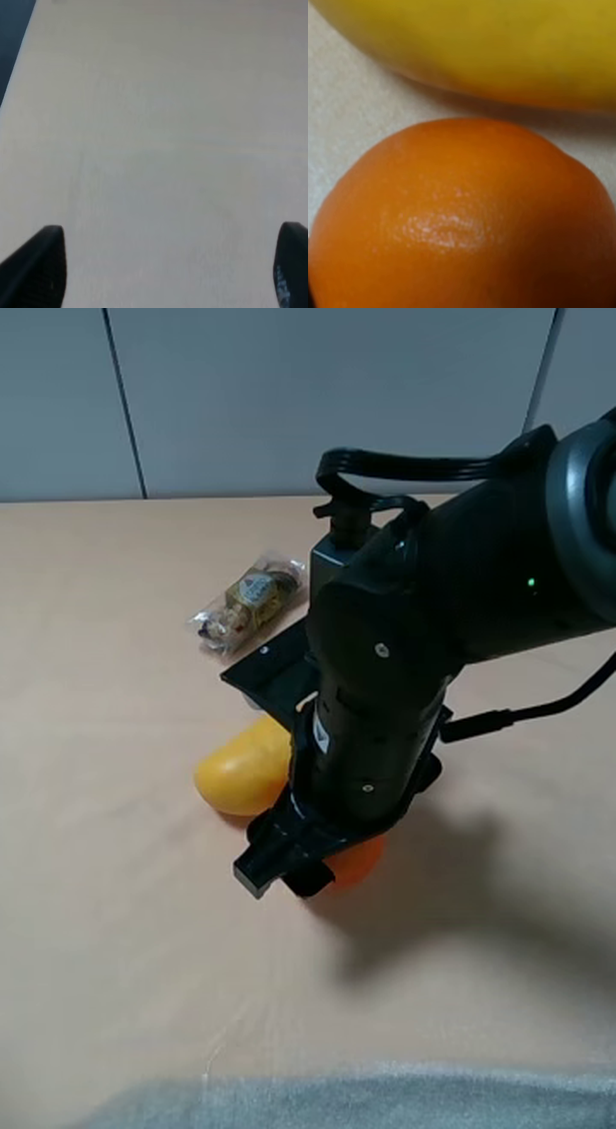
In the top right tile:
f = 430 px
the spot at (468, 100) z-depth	13.1 cm
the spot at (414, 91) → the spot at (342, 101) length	2.2 cm
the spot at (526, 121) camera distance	13.3 cm
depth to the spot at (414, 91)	13.0 cm
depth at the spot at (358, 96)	13.0 cm
